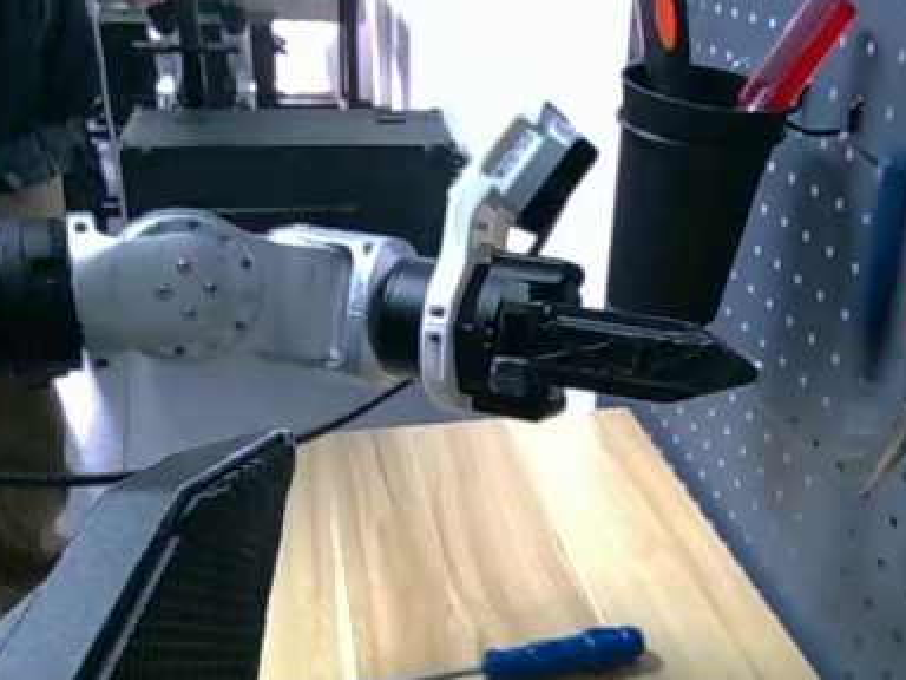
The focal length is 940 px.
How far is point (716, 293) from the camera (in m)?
0.464
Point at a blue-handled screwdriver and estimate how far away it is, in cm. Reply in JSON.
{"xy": [598, 650], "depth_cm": 48.6}
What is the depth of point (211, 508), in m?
0.077
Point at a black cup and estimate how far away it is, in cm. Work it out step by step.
Position in the image: (692, 159)
Opposite edges: (620, 188), (754, 198)
Size in pixels = √((754 - 620)² + (198 - 188)²) = 134 px
Real size ≈ 6.3 cm
Depth = focal length · real size / size in pixels = 940 · 6.3 / 134 = 44.2 cm
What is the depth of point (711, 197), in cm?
42.4
